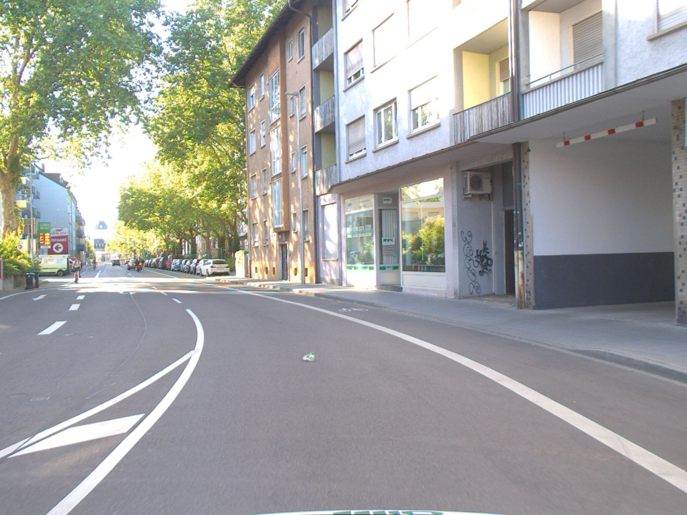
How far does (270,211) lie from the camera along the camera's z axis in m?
41.1

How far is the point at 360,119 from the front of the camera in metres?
27.0

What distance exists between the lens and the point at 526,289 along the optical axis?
53.8ft

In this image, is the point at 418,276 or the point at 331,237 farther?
the point at 331,237

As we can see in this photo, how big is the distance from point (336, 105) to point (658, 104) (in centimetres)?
1756

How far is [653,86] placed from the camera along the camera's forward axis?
11.4 meters

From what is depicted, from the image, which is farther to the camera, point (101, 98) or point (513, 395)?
point (101, 98)

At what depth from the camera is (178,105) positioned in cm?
5374

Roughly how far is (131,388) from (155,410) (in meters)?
1.35

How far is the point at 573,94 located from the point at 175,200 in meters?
64.3

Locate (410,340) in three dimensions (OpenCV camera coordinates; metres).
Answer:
(1.11, 1.31, 11.51)

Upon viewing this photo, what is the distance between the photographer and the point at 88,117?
2075 inches

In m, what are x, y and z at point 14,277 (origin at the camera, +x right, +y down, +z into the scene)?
(-19.91, 1.15, 42.22)

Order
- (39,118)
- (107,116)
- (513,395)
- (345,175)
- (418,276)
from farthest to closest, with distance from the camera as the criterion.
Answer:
(107,116)
(39,118)
(345,175)
(418,276)
(513,395)

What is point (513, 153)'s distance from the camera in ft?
55.6

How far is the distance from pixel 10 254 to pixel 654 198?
3770cm

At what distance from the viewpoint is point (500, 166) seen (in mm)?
19772

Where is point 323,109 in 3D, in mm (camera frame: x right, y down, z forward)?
(-913, -6309, 30922)

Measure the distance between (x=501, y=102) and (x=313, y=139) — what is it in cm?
1611

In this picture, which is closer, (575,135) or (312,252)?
(575,135)

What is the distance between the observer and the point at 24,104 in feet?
148

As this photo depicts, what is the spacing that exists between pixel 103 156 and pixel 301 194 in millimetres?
33474

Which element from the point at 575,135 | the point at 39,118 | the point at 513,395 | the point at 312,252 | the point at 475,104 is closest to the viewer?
the point at 513,395
